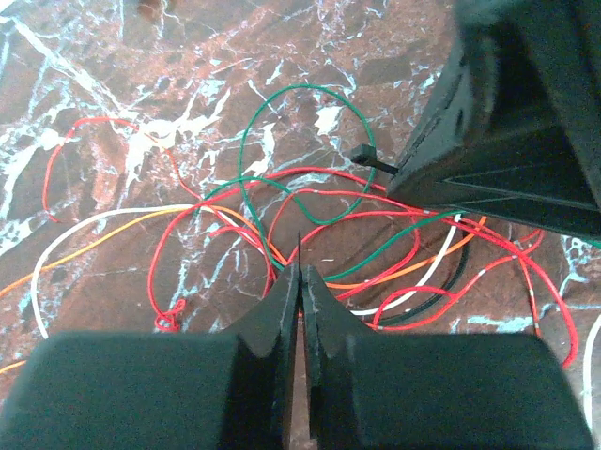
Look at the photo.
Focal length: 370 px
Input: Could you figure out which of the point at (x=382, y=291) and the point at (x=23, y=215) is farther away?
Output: the point at (x=23, y=215)
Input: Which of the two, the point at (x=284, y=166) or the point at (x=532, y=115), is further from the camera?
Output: the point at (x=284, y=166)
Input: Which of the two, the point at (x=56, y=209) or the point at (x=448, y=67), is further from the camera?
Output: the point at (x=56, y=209)
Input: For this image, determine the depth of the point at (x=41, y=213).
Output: roughly 266 mm
